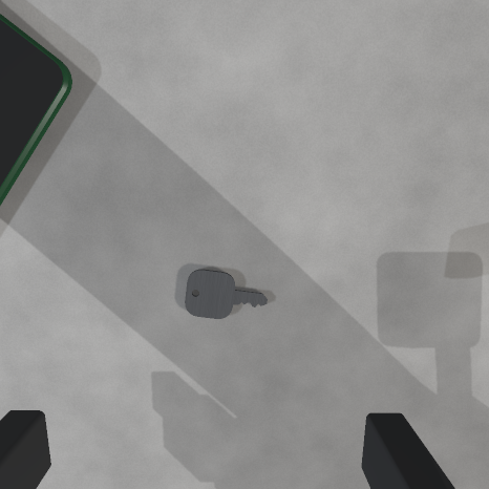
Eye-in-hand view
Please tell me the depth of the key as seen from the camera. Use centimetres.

around 22.4 cm

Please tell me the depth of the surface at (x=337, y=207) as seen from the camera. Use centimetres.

around 21.7 cm

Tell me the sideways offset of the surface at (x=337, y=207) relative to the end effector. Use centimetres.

right 6.2 cm

